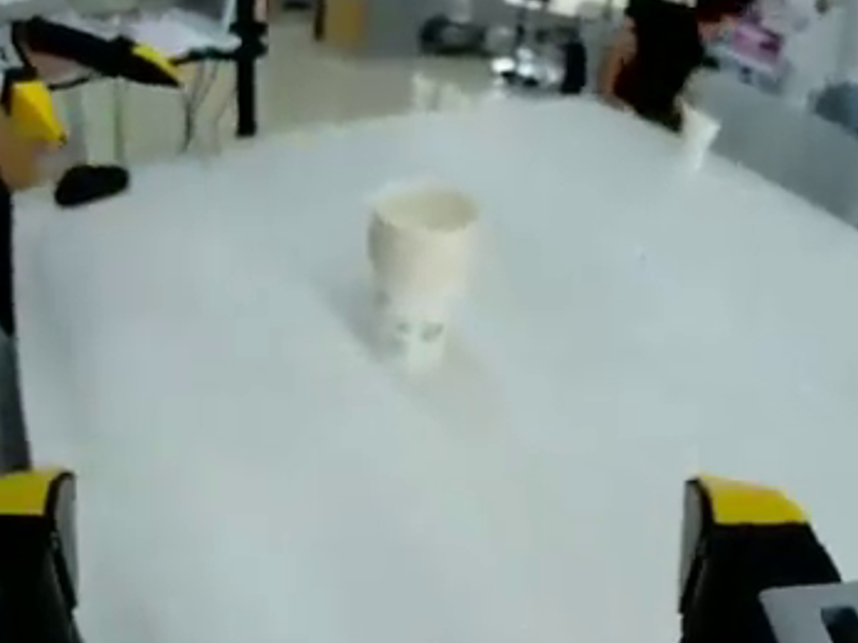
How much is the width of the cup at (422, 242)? Probably around 0.061 meters.
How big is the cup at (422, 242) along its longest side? About 0.131 meters, I think.
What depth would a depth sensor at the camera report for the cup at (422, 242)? Depth: 0.314 meters.
